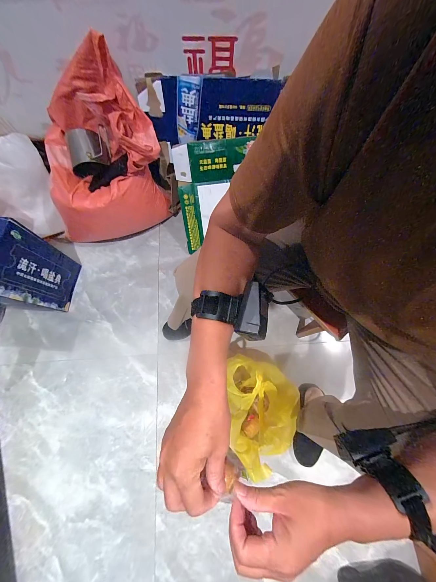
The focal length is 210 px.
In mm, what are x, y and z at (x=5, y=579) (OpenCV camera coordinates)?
(-600, 813, 597)

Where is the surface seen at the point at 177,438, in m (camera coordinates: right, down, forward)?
(-0.042, 0.151, 0.216)

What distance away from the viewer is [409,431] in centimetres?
27.9

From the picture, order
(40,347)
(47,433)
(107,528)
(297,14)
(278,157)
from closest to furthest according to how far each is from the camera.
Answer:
1. (278,157)
2. (297,14)
3. (107,528)
4. (47,433)
5. (40,347)

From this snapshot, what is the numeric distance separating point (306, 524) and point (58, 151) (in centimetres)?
106.6

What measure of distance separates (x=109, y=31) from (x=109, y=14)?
3.0 centimetres

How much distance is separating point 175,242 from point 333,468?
967 millimetres

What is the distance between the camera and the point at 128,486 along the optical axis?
663 mm

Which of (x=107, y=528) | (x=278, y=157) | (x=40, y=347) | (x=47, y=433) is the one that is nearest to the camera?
(x=278, y=157)

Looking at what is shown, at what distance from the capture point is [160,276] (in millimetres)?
858

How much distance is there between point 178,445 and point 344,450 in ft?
0.723

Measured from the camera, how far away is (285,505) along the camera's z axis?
0.745 ft

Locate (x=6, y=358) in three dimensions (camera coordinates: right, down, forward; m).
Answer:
(-0.785, 0.251, 0.785)

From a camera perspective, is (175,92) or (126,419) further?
(126,419)

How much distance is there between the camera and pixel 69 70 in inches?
22.39

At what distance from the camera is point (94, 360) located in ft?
2.527

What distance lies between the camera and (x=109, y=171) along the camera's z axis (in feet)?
2.300

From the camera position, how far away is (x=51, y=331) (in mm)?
773

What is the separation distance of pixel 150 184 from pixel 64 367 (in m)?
0.729

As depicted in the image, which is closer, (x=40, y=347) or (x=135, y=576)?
(x=135, y=576)

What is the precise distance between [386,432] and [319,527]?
0.495 ft

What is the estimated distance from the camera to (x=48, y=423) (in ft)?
2.339

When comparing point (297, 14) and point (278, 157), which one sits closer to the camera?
point (278, 157)
